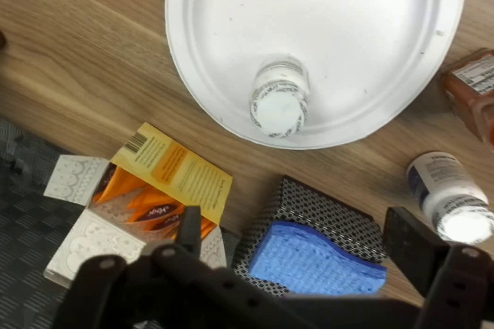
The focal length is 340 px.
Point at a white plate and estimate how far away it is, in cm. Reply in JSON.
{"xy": [370, 45], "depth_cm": 28.1}
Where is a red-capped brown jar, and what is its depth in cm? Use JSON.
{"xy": [484, 80], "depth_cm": 23.5}
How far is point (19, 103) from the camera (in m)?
0.374
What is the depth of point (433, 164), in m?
0.306
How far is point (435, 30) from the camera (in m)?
0.252
